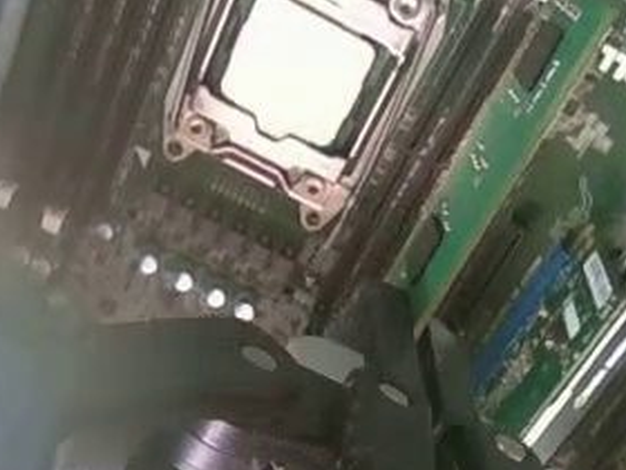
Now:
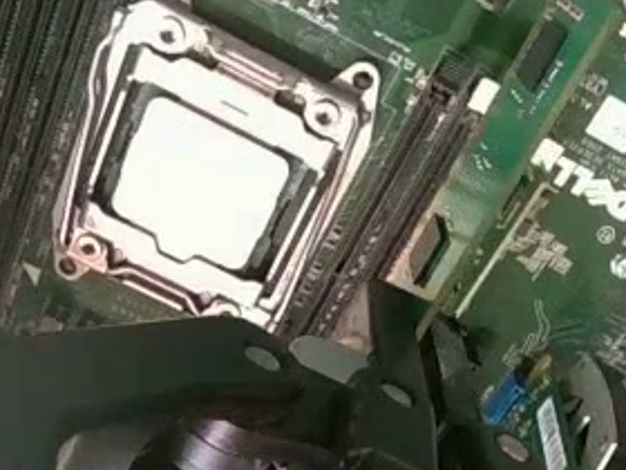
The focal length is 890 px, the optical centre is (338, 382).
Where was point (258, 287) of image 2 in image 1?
[341, 164]
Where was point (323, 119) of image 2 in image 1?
[405, 10]
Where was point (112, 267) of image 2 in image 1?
[215, 146]
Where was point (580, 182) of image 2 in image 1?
[621, 68]
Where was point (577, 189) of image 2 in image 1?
[619, 74]
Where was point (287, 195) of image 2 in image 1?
[371, 79]
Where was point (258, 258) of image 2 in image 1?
[343, 137]
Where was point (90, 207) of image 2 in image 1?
[200, 90]
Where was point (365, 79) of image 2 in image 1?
out of view
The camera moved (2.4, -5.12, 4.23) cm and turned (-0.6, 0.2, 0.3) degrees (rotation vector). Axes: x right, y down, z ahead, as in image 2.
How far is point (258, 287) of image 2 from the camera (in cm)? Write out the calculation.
Same point in image 1: (341, 164)
Lens distortion: small
Corrected for the turn = (341, 164) rotated by (0.6, -0.2, -0.3) degrees = (337, 154)
Disparity in y = 154 - 287 = -133 px
Pixels from centre = 154 - 382 = -228 px
Depth = (focal length * move down - pixels from centre * move ahead) / disparity = (890 * (-5.12) - (-228) * 4.23) / (-133) = (-4556.8 - (-964.44)) / (-133) = -3592.36 / (-133) = 27.0 cm
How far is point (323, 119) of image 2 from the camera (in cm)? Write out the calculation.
Same point in image 1: (405, 10)
Lens distortion: small
Corrected for the turn = (405, 10) rotated by (0.6, -0.2, -0.3) degrees = (400, -1)
Disparity in y = -1 - 119 = -120 px
Pixels from centre = -1 - 382 = -383 px
Depth = (focal length * move down - pixels from centre * move ahead) / disparity = (890 * (-5.12) - (-383) * 4.23) / (-120) = (-4556.8 - (-1620.09)) / (-120) = -2936.71 / (-120) = 24.5 cm
